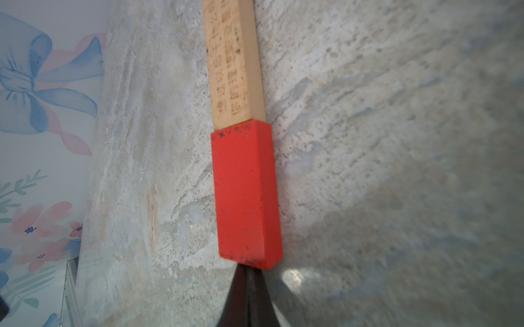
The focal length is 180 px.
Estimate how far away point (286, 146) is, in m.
0.088
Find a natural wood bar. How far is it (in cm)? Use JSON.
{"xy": [234, 65], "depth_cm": 8.8}
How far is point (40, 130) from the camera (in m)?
0.278
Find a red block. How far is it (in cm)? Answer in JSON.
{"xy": [246, 195], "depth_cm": 8.2}
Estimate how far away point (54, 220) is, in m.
0.338
